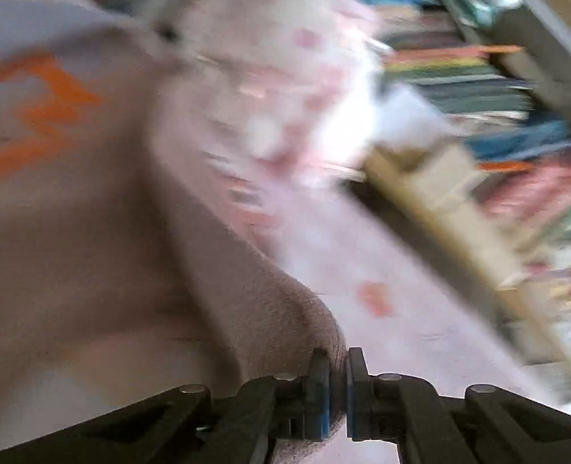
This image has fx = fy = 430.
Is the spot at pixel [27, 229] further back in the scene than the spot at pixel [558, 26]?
no

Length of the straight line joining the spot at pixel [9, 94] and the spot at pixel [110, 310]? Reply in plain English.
The distance is about 17.1 centimetres.

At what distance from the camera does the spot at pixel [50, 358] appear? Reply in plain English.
I'd say 16.8 centimetres.

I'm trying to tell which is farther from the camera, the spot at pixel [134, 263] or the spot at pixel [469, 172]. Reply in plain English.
That's the spot at pixel [469, 172].

